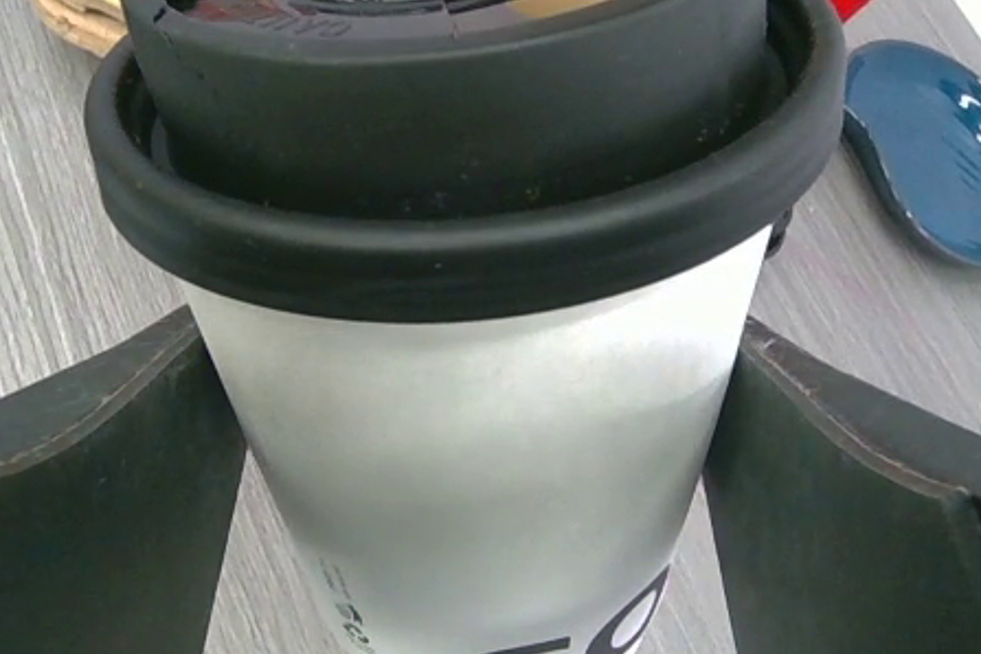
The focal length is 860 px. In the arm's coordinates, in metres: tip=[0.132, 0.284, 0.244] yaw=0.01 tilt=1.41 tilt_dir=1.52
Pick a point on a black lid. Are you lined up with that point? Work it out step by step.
Black lid: at (530, 29)
Going straight down, the gripper lands at: (470, 313)
Offset right in the image: about -0.022 m (as if seen from straight overhead; perspective puts the point's pixel right of the landing spot)
Offset up in the image: about -0.010 m (as if seen from straight overhead; perspective puts the point's pixel above the landing spot)
Image right, in the arm's axes = (cos(yaw), sin(yaw)) = (cos(0.01), sin(0.01)) = (1.000, 0.010)
Image up, in the arm's axes = (-sin(yaw), cos(yaw)) = (-0.010, 1.000)
Move = offset right * image right + offset up * image up = -0.022 * (1.000, 0.010) + (-0.010) * (-0.010, 1.000) = (-0.022, -0.010) m
Target = tip + move = (0.132, 0.284) + (-0.022, -0.010) = (0.110, 0.274) m
Length of the move = sqrt((-0.022)^2 + (-0.010)^2) = 0.024 m
Lined up (within 0.02 m)? 0.024 >= 0.02, so no
